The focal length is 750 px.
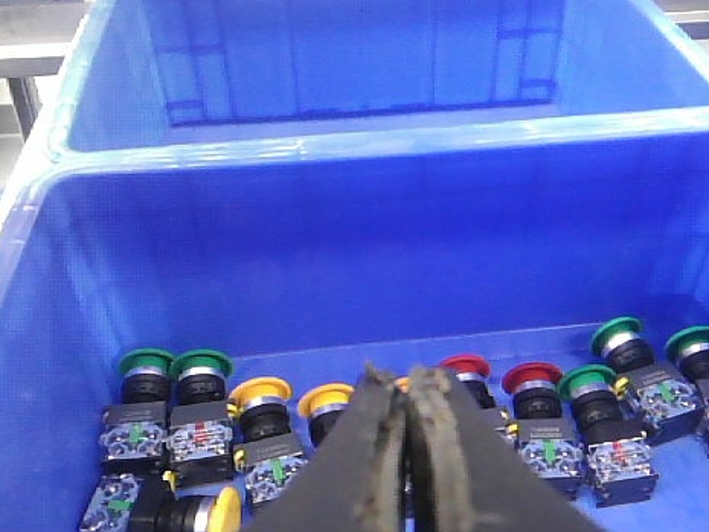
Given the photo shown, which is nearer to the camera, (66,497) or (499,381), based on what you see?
(66,497)

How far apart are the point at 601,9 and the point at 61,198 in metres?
0.465

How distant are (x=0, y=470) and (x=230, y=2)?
485 millimetres

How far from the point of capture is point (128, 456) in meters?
0.430

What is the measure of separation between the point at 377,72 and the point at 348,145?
1.103 ft

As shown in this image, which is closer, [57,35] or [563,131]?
[563,131]

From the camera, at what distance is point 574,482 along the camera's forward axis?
1.376 feet

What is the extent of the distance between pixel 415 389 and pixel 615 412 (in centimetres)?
36.7

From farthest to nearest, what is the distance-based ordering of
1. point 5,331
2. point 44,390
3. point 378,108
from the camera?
point 378,108
point 44,390
point 5,331

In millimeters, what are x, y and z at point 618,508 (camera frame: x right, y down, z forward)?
(151, 139, 426)

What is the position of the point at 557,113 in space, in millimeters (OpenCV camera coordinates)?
(205, -155, 744)

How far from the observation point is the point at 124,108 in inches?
23.14

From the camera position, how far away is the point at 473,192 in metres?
0.442

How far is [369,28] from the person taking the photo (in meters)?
0.710

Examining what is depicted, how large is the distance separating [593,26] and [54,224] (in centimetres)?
47.8

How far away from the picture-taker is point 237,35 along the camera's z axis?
2.308 feet

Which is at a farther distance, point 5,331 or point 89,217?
point 89,217

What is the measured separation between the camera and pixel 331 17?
27.57 inches

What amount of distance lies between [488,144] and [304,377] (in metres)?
0.198

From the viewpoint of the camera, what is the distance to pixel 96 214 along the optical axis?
1.399 feet

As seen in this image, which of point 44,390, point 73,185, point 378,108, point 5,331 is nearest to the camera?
point 5,331

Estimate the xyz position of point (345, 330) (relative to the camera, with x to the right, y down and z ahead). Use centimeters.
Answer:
(-0.6, 4.3, 50.9)

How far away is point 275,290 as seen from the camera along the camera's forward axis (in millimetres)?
479
